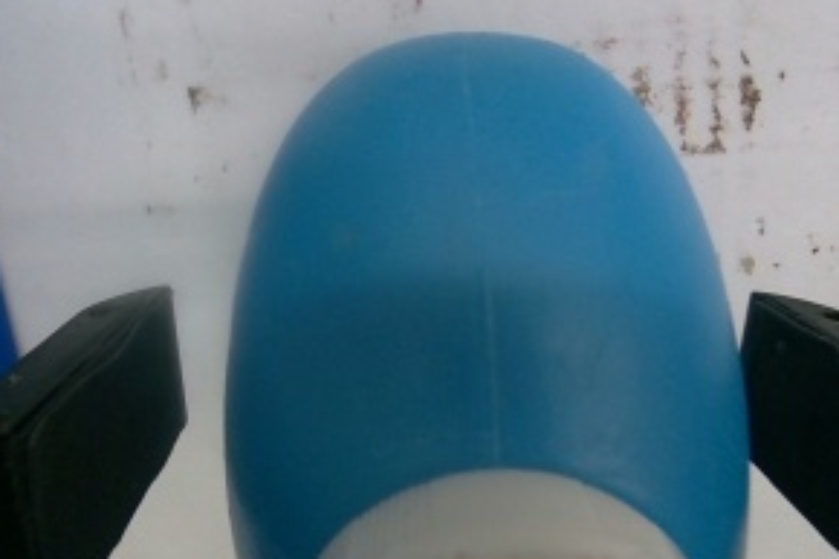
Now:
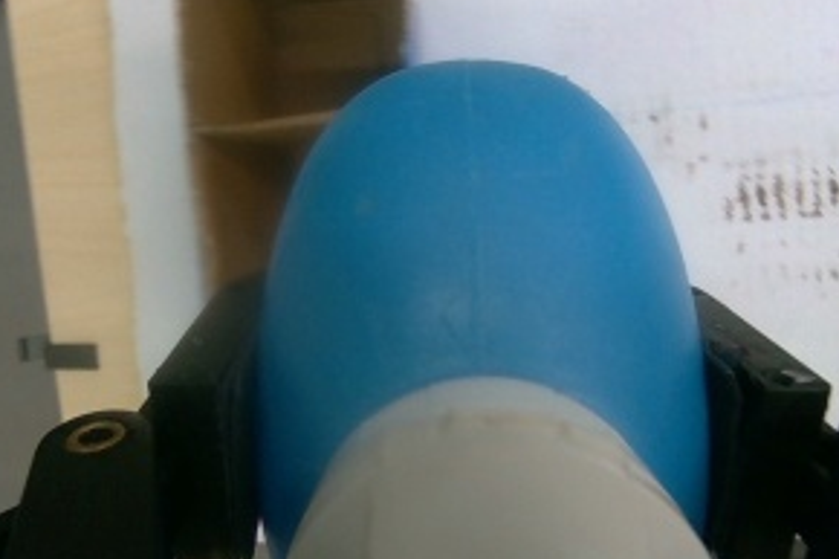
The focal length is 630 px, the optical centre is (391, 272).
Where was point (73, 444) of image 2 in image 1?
on the gripper
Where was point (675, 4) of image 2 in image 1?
out of view
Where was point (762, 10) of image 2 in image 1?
out of view
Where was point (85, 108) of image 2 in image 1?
out of view
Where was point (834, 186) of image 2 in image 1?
[750, 91]
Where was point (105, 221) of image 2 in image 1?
out of view
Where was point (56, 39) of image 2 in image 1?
out of view
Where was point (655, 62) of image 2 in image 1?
out of view
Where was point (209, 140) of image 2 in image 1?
out of view
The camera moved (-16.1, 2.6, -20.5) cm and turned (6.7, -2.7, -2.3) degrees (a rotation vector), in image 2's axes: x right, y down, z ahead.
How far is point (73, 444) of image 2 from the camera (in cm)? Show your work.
In image 1: it moves with the camera, so can't triangulate
Depth by eye: about 6.8 cm
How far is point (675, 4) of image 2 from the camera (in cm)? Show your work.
In image 1: out of view, so can't triangulate
Depth by eye: about 40.1 cm
